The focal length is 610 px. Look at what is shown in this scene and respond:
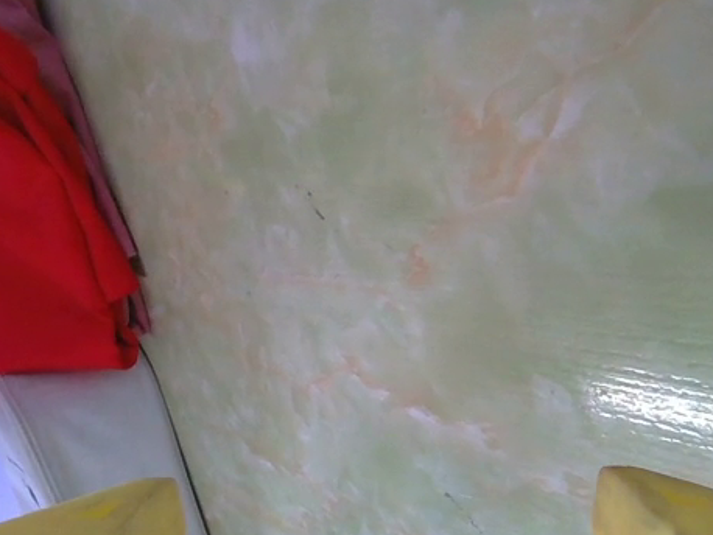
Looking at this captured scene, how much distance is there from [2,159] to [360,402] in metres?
0.26

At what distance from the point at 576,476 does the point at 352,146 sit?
118 mm

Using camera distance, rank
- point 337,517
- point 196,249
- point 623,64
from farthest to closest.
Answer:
point 196,249, point 337,517, point 623,64

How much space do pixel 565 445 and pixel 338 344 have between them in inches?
3.90

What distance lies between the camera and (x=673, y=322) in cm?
13.0

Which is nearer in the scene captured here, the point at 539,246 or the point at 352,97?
the point at 539,246

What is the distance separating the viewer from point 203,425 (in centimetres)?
39.4

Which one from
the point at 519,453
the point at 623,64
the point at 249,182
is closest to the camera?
the point at 623,64

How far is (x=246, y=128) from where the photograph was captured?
0.24 metres

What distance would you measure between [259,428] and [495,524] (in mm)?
160

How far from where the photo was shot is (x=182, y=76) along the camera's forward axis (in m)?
0.27

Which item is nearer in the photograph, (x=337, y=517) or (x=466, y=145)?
(x=466, y=145)

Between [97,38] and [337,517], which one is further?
[97,38]

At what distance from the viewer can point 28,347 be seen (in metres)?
0.39

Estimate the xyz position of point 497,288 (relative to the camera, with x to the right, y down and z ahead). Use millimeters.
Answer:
(39, 6, 166)

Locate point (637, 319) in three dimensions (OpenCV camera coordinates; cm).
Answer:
(6.4, 1.2, 13.6)

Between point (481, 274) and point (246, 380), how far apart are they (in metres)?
0.18

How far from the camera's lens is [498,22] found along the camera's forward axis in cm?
14.0

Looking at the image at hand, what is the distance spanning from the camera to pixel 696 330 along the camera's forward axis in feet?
0.41

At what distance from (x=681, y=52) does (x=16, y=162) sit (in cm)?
34.9

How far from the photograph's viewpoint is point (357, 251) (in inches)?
8.25

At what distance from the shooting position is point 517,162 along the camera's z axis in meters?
0.15

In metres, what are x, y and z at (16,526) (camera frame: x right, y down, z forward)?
(-0.042, 0.032, 0.076)
